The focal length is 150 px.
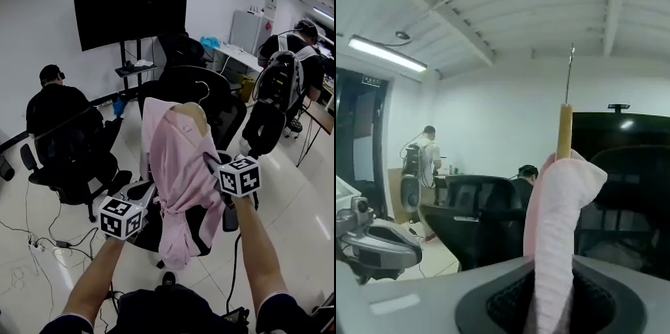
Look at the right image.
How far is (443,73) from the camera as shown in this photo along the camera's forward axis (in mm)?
3167

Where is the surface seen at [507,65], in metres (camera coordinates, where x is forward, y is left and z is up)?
(2.441, 0.019, 1.713)

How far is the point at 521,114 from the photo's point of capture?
2.312 m

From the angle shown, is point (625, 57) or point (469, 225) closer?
point (469, 225)

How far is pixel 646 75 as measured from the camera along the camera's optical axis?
137.9 centimetres

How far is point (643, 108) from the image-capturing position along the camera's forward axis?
1.436 metres

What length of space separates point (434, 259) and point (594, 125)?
2473mm

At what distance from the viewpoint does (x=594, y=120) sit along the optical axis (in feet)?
4.726

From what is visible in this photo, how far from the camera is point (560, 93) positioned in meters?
2.020

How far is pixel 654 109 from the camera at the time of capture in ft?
4.431

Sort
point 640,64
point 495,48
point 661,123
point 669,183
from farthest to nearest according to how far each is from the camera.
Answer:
point 495,48
point 640,64
point 661,123
point 669,183

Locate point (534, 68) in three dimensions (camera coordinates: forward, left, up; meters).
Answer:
(2.208, -0.403, 1.563)

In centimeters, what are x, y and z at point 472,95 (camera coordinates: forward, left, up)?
(278.2, 59.7, 126.8)

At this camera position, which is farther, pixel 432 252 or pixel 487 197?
pixel 432 252

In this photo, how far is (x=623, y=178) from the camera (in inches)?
11.34

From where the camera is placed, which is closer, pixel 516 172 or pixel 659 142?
pixel 659 142

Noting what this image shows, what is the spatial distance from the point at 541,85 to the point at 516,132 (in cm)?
80.5

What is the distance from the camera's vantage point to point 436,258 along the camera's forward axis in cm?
177.1

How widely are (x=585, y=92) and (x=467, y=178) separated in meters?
2.071

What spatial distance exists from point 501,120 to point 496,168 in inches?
29.85

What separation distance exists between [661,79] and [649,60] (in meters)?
0.357

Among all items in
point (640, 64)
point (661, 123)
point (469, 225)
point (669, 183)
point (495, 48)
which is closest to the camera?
point (669, 183)

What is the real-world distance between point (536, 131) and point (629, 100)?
55.42 inches
